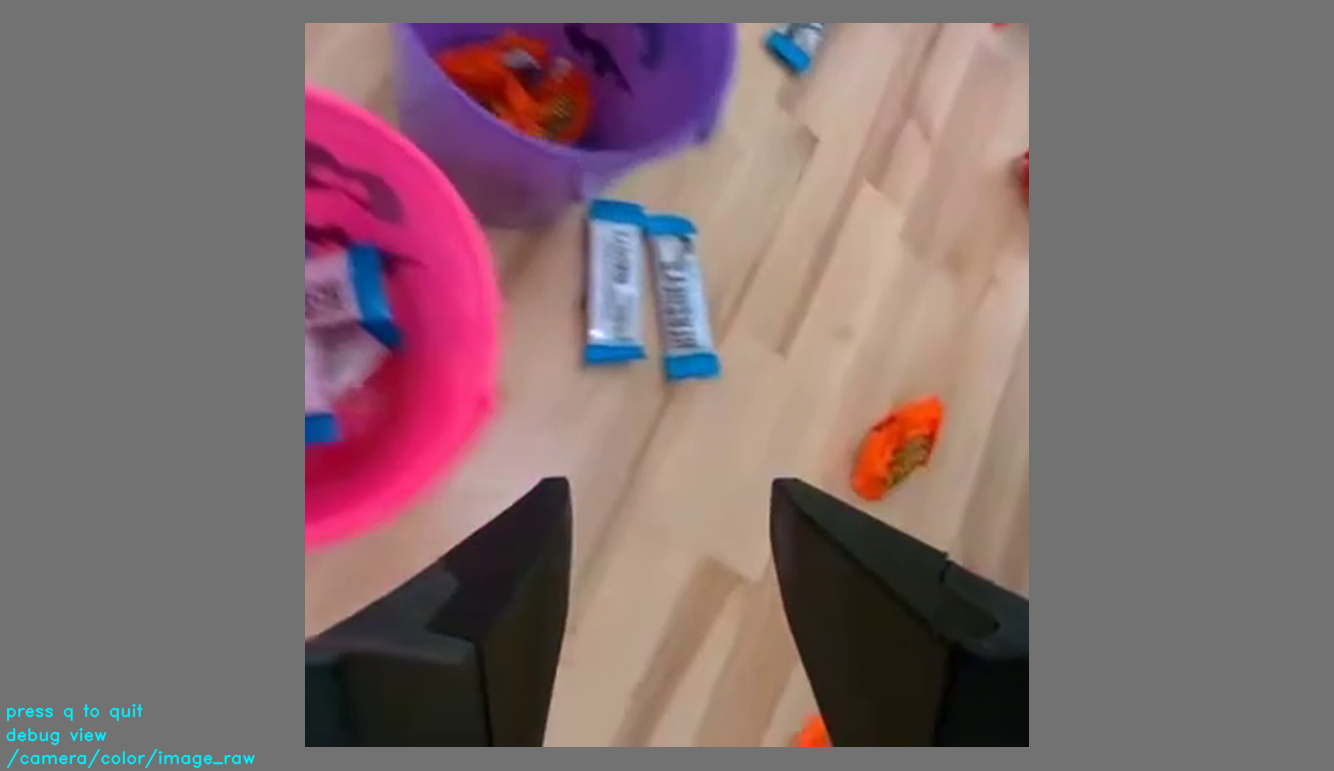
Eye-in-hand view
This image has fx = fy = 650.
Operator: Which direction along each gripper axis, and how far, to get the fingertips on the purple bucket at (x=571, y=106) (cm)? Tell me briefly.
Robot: Approximately 3.4 cm left, 7.9 cm up and 27.6 cm forward.
